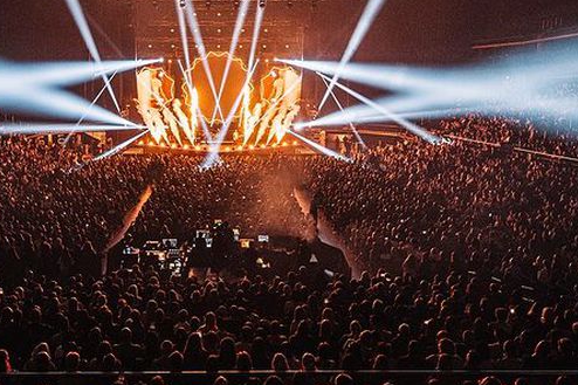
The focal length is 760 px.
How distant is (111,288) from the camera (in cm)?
1009

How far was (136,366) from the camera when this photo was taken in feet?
22.9

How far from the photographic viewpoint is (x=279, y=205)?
74.4 ft

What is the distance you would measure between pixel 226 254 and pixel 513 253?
17.0 ft

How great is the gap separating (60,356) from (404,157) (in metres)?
18.8

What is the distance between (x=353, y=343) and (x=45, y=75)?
1052 inches

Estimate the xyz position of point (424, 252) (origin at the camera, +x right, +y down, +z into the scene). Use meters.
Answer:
(2.57, 1.16, 15.03)

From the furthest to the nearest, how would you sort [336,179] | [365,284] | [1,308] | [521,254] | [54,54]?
[54,54] > [336,179] > [521,254] > [365,284] > [1,308]

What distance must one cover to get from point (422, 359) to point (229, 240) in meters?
7.92

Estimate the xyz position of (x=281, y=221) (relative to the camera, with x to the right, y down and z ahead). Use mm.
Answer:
(-241, 776, 20149)

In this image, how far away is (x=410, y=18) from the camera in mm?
30324

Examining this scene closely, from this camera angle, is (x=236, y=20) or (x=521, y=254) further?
(x=236, y=20)

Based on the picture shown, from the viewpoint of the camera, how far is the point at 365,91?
3248 cm

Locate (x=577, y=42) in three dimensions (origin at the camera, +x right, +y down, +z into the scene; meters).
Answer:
(7.97, -4.17, 22.19)

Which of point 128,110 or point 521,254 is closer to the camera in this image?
point 521,254

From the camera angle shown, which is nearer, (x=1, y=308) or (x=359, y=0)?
(x=1, y=308)

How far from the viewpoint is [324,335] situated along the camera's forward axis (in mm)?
8176

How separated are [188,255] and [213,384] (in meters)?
8.74

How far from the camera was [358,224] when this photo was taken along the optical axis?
17.9 metres

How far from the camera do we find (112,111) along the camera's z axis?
110ft

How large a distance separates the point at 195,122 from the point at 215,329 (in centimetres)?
2776

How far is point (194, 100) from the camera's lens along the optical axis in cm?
3439

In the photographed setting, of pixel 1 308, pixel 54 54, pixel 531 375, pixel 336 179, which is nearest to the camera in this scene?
pixel 531 375
